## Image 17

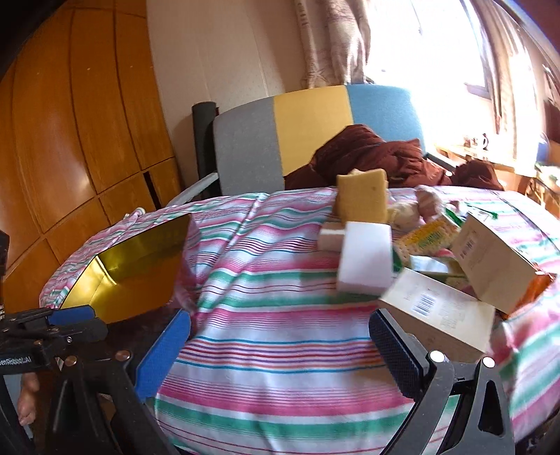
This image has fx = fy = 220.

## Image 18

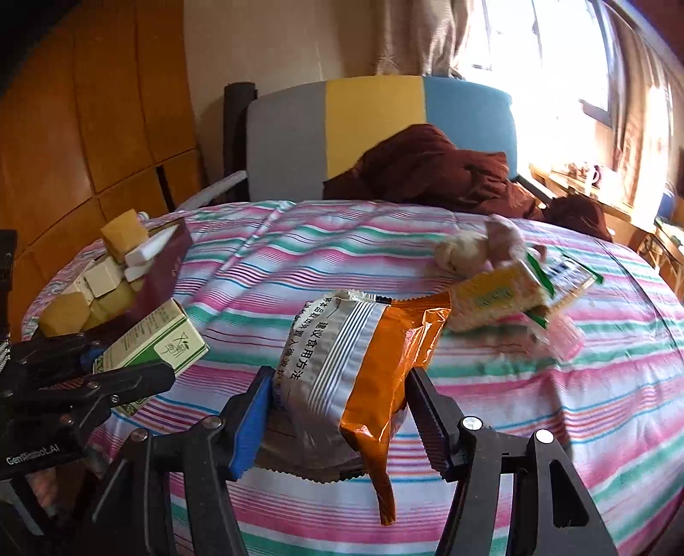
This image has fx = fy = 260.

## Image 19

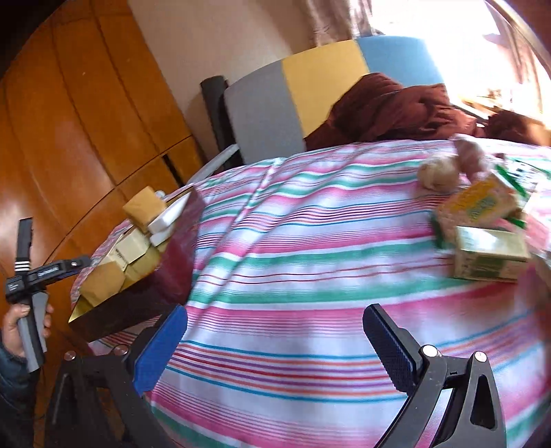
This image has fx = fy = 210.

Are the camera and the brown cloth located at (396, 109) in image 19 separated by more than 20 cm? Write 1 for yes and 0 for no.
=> 1
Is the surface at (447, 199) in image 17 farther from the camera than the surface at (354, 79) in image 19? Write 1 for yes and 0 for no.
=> 0
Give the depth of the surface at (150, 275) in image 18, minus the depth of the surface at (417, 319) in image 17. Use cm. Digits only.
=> 10.2
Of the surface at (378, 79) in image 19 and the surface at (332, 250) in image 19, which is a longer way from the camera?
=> surface at (378, 79) in image 19
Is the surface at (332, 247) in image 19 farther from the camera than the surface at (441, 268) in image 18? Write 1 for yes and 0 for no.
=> 0
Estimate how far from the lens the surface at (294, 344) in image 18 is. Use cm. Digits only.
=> 11.1
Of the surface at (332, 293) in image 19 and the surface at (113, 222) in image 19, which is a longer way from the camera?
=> surface at (113, 222) in image 19
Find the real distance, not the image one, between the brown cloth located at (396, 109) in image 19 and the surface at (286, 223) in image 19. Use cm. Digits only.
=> 30.7
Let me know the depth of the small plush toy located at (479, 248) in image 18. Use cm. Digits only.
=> 25.6
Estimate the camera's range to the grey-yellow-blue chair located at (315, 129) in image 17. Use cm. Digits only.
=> 92.0
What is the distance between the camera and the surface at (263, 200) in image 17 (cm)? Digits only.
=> 54.7
